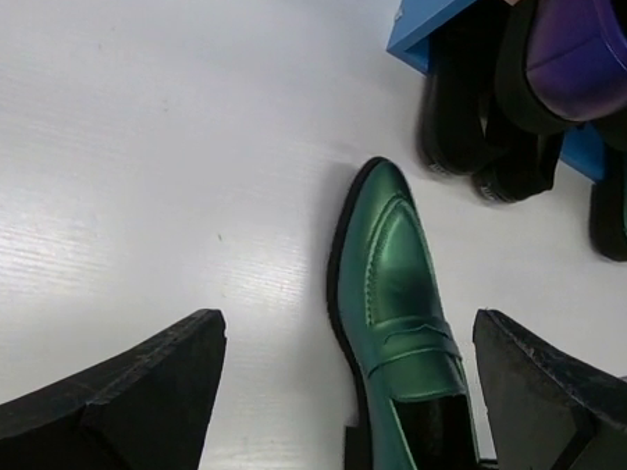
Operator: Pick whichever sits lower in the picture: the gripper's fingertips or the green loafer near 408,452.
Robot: the green loafer near 408,452
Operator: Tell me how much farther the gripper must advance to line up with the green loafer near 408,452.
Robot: 52 mm
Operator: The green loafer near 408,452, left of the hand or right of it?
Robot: right
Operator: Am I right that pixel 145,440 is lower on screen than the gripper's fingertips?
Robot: yes
